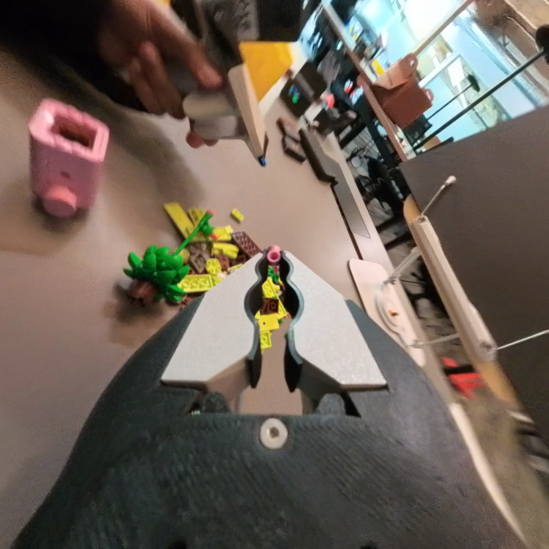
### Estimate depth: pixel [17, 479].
around 115mm

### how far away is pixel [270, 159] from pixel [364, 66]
around 2501mm

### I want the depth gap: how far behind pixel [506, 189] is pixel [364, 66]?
around 1758mm

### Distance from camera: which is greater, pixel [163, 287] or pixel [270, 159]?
pixel [270, 159]

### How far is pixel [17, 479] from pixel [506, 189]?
around 555mm

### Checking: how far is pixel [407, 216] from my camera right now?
around 387mm

